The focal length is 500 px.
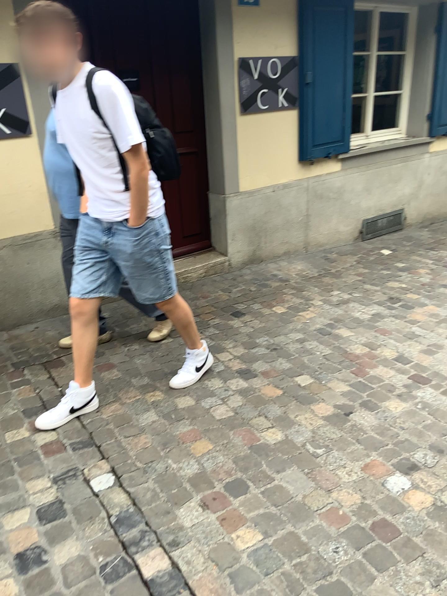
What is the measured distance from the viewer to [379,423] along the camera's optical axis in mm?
2203

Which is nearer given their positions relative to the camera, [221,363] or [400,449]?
[400,449]

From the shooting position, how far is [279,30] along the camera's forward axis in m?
3.70

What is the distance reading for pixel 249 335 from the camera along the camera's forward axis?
3064 mm

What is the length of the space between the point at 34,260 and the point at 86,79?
5.22 ft

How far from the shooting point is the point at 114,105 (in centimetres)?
177

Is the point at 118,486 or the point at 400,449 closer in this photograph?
the point at 118,486

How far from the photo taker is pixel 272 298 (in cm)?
363

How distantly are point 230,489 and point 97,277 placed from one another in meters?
1.01

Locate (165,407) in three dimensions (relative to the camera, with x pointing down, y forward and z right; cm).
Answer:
(55, 234, -27)

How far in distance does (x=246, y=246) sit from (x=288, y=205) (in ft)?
1.95

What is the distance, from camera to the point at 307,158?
4.39m

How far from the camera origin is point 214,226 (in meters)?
4.06

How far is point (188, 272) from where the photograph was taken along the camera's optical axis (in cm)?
394

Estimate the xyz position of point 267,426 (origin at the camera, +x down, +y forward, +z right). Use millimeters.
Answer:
(597, 2201, 201)

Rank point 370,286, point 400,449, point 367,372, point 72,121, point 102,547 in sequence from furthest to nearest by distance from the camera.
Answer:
point 370,286
point 367,372
point 400,449
point 72,121
point 102,547

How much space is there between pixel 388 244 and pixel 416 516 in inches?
138

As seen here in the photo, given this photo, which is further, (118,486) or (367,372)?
(367,372)

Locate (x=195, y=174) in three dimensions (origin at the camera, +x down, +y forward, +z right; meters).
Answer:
(-0.91, 3.88, -0.21)

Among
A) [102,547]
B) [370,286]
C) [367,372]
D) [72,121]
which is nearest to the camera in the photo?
[102,547]

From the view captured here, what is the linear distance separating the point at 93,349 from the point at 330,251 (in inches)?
117

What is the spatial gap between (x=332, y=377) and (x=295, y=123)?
253cm

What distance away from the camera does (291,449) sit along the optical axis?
6.74 ft
